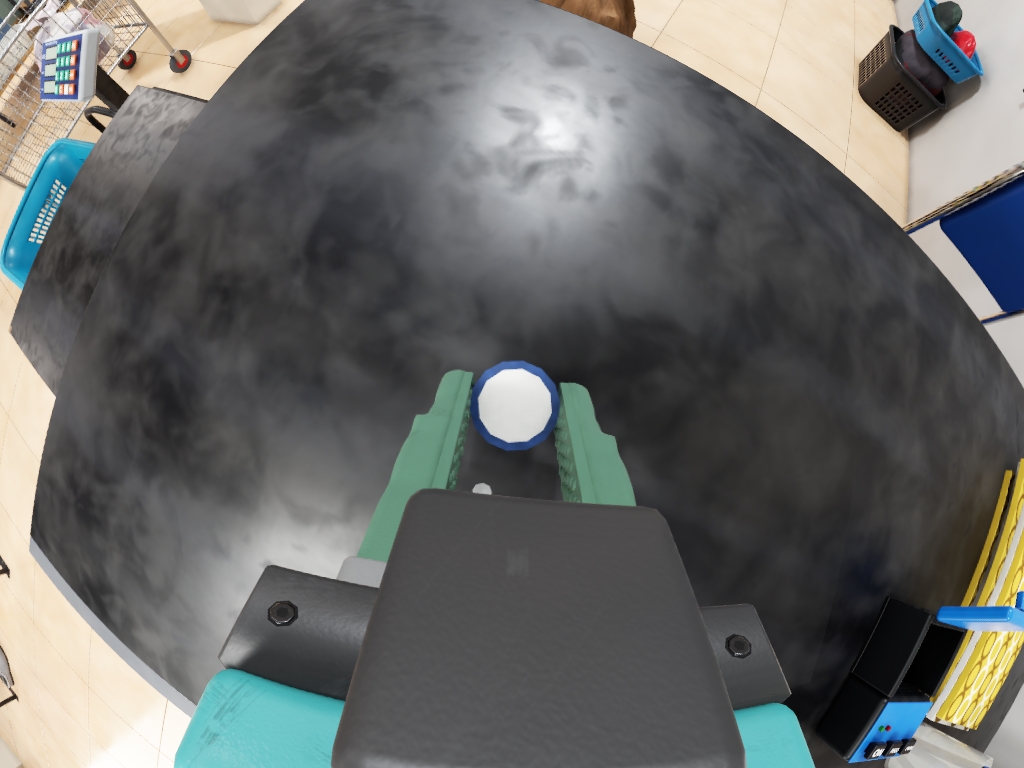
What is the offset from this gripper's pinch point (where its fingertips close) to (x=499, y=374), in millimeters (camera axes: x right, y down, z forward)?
(-5, -8, -14)

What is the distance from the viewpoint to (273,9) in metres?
1.123

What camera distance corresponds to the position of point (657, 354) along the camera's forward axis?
21.1 cm

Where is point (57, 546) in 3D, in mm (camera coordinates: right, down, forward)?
(-337, 121, 185)

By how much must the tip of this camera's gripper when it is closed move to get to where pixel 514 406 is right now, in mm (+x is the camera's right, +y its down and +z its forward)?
(0, 3, -15)

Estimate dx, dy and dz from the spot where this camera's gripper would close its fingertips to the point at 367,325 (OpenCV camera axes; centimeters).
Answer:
(-7.2, -3.3, 3.8)

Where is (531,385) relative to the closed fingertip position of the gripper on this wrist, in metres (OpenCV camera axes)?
(0.006, -0.004, -0.014)

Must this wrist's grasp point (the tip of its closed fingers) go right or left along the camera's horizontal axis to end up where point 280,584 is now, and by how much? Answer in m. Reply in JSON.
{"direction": "left", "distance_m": 0.036}

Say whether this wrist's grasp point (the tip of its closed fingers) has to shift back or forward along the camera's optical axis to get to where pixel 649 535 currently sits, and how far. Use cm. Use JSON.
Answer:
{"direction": "back", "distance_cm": 12.3}

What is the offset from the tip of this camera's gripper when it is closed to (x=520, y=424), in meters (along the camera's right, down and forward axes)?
(0.002, 0.009, -0.015)

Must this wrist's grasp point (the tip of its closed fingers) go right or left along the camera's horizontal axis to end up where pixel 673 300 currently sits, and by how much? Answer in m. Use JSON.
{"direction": "right", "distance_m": 0.082}

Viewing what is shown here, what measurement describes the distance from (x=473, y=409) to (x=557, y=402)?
30 mm

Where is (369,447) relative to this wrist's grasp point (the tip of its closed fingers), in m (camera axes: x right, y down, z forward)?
(-0.069, 0.026, 0.034)

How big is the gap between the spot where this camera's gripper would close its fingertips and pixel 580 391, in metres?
0.026

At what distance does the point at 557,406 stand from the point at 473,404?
30mm

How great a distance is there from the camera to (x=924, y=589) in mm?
209

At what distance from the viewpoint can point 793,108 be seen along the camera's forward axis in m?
1.177

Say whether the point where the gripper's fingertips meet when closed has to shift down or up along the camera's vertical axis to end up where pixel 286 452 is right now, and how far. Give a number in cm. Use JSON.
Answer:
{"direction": "down", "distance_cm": 3.0}

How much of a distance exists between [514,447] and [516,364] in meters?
0.029

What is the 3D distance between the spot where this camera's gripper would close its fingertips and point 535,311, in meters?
0.059
